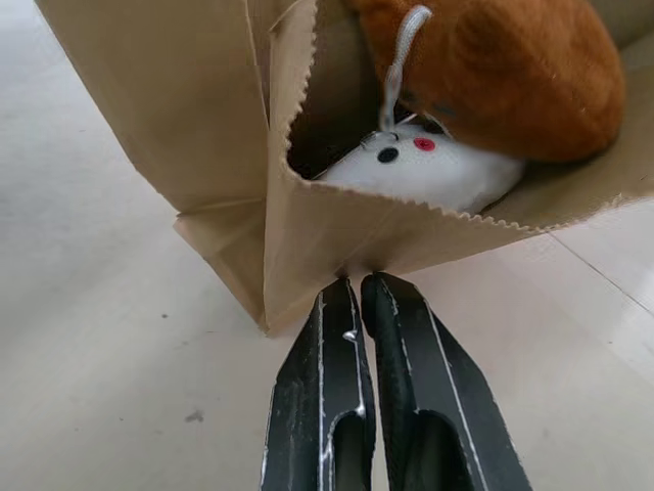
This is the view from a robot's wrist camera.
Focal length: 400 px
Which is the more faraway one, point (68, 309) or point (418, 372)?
Point (68, 309)
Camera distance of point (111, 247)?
About 0.219 metres
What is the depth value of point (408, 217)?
About 0.068 metres
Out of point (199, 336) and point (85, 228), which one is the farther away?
Point (85, 228)
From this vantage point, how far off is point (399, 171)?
About 0.148 metres
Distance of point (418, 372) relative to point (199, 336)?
About 0.148 metres
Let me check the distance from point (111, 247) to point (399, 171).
About 0.162 metres
